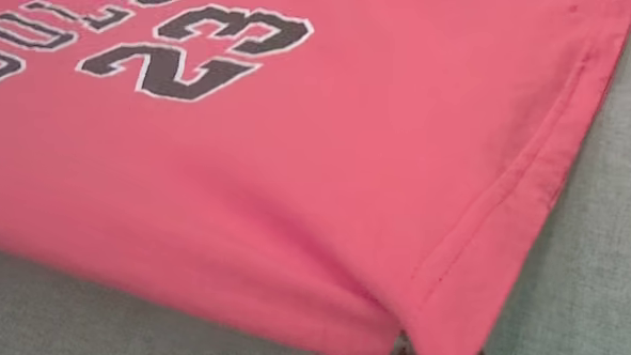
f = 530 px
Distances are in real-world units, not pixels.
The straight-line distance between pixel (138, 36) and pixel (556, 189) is 21.1 cm.
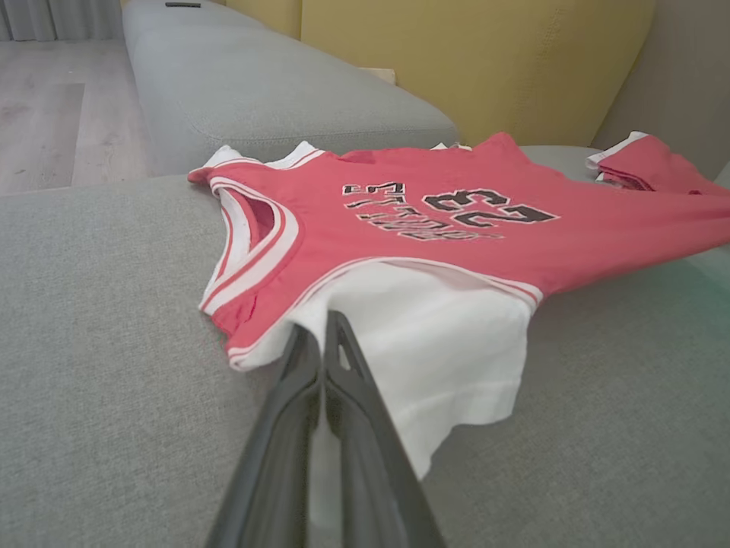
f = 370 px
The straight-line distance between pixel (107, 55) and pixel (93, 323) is 297.2 cm.
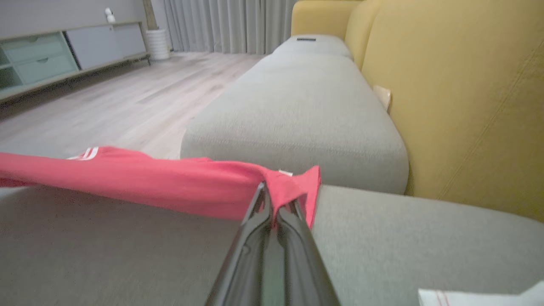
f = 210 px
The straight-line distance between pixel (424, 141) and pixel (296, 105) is 31.4 cm.
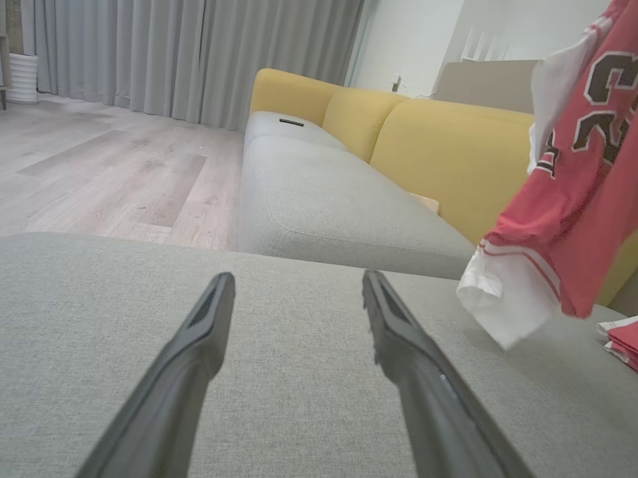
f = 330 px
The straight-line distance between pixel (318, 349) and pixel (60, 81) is 412.1 cm.
